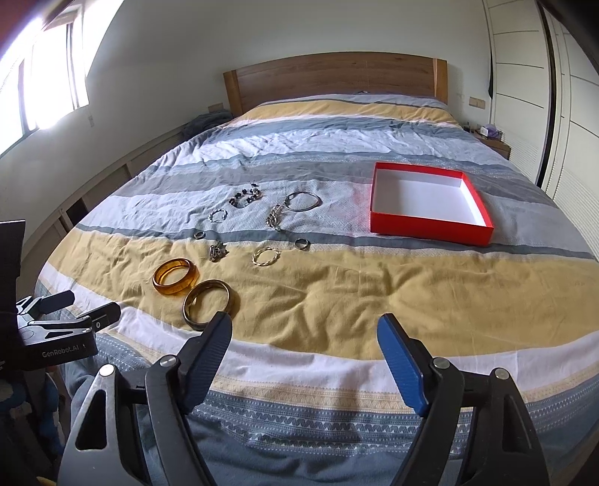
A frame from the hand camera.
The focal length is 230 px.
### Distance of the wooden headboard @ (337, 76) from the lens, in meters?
1.409

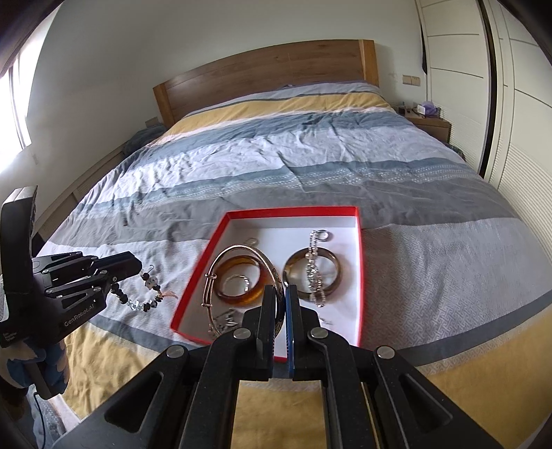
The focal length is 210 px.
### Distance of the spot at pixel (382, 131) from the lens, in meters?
0.670

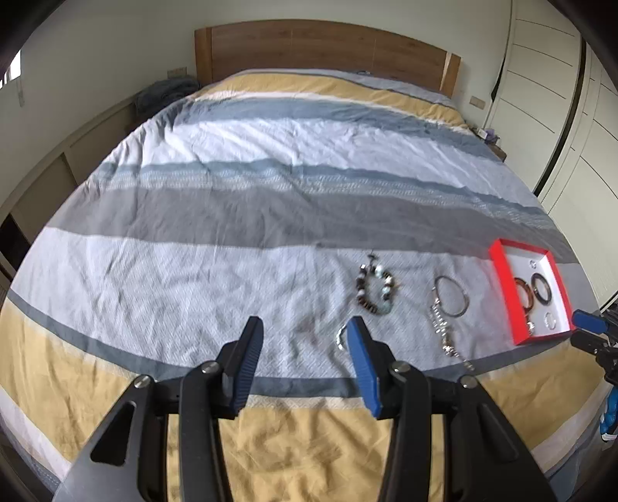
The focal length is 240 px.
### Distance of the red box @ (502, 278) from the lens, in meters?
0.325

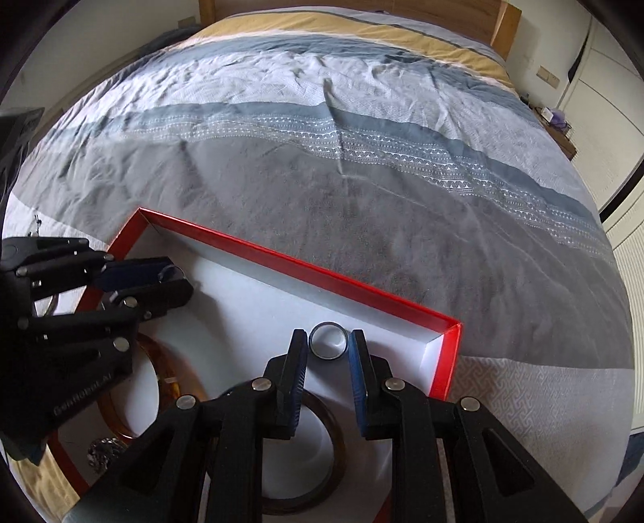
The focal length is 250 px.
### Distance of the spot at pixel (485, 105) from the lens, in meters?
0.370

